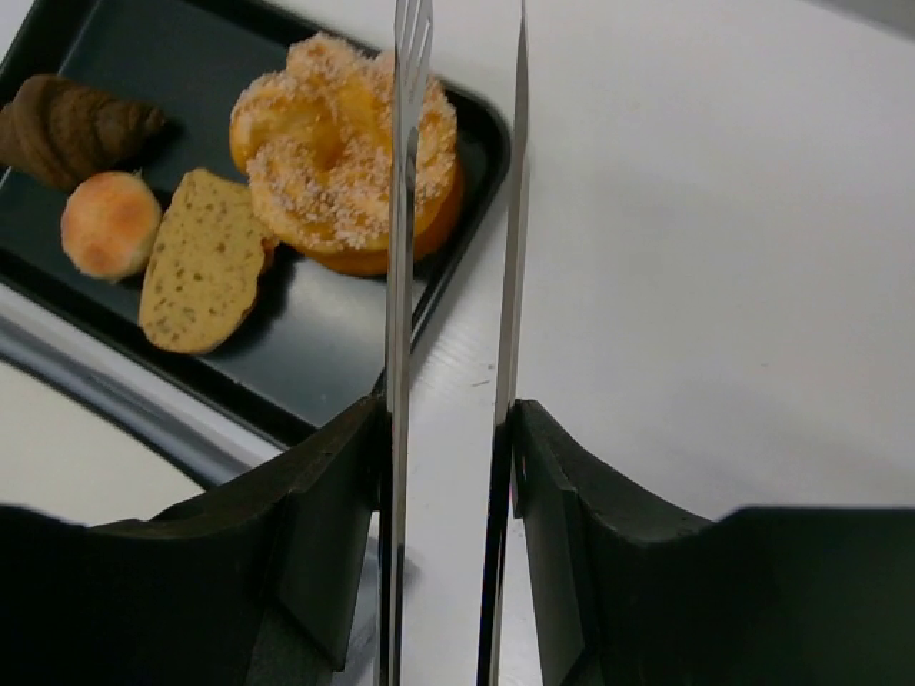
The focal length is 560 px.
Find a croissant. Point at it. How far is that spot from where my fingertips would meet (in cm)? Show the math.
Where the fingertips would meet: pixel (448, 411), depth ≈ 14.9 cm
Croissant: pixel (67, 132), depth ≈ 34.0 cm
Ahead = object depth − fingertip depth = 34.0 − 14.9 = 19.1 cm
Right of the fingertips ≈ -24.1 cm
Down from the fingertips ≈ -14.6 cm
Total distance = √(ahead² + right² + down²) = √(19.1² + (-24.1)² + (-14.6)²) = 34.0 cm
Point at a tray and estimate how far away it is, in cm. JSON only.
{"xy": [306, 353], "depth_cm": 35.5}
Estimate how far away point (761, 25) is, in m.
0.335
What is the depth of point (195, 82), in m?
0.378
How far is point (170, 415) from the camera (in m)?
0.362
